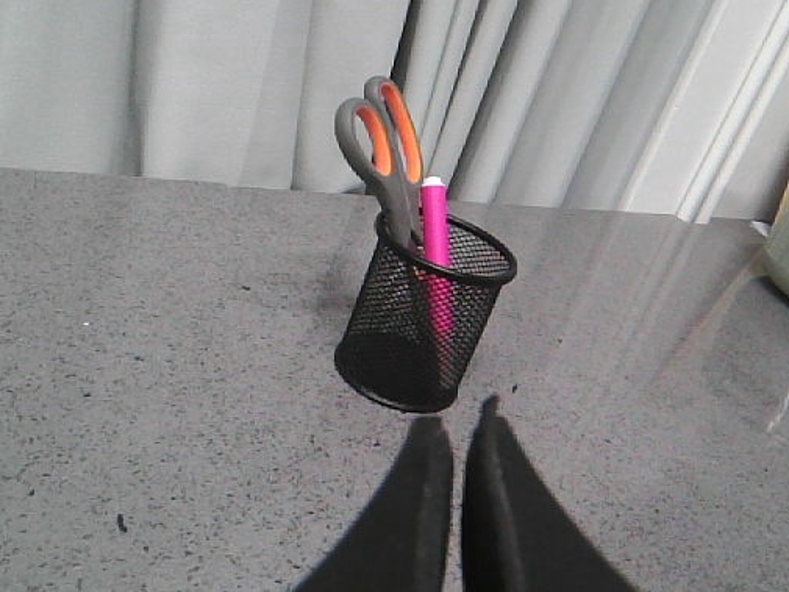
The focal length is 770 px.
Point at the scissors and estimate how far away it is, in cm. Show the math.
Location: (391, 171)
Edge pixels: (361, 99), (421, 238)
Size in the image = √((421 - 361)² + (238 - 99)²) = 151 px
Actual size ≈ 8.6 cm
Depth = focal length × actual size / size in the image = 770 × 8.6 / 151 = 43.9 cm
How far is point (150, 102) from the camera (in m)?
0.58
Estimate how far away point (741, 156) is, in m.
1.10
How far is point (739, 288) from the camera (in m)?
0.89
